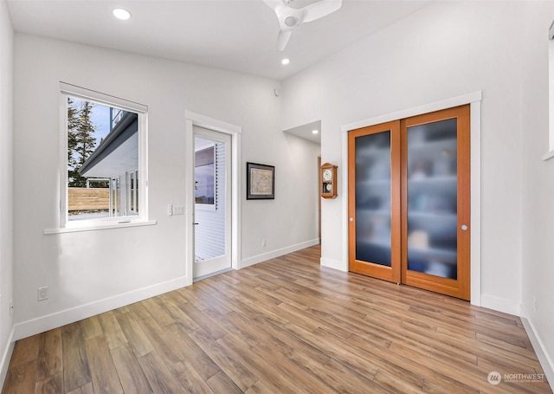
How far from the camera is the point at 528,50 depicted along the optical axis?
2.21m

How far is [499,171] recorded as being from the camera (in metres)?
2.54

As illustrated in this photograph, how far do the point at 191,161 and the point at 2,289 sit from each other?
2191 mm

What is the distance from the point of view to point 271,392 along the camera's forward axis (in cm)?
154

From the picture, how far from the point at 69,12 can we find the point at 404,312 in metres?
4.37

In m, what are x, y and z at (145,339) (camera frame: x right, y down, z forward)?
(-1.20, 1.30, 2.13)

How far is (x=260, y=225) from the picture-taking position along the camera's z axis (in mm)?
4422

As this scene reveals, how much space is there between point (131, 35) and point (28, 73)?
3.31 feet

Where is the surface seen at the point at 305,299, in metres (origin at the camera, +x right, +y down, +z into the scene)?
(0.36, 1.26, 2.89)

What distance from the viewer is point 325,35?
131 inches

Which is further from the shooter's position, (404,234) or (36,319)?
(404,234)

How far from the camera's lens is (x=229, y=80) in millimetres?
3924

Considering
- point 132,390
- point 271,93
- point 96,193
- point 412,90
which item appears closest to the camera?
point 132,390

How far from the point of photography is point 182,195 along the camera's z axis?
3.29 metres

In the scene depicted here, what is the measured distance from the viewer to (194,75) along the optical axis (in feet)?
11.3

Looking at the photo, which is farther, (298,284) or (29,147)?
(298,284)

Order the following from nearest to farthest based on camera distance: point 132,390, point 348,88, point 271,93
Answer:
1. point 132,390
2. point 348,88
3. point 271,93

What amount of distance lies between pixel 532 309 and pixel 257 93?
4.59 meters

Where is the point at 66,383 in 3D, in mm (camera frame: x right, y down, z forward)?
(-1486, 1312, 1646)

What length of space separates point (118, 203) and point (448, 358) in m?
3.67

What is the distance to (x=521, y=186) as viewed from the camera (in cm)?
241

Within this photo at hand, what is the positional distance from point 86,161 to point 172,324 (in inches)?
78.1
